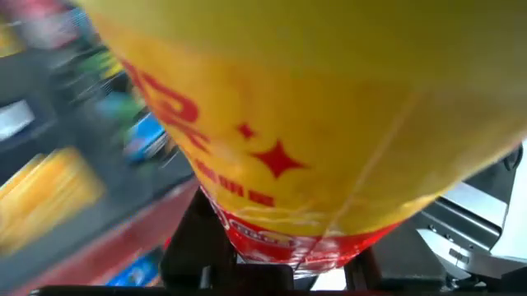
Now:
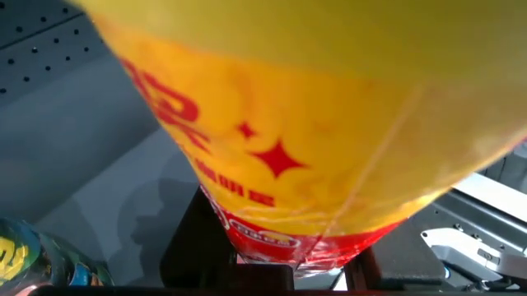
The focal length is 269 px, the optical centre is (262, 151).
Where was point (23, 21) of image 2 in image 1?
out of view
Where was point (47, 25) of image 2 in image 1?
out of view
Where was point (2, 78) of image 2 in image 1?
out of view
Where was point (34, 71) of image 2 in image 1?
out of view
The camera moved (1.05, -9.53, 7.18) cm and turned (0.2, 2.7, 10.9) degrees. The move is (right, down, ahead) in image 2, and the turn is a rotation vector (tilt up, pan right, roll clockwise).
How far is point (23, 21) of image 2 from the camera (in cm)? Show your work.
Match in image 1: out of view, so can't triangulate
Depth ~ 27.2 cm
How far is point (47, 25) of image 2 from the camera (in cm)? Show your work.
Match in image 1: out of view, so can't triangulate
Depth ~ 28.8 cm
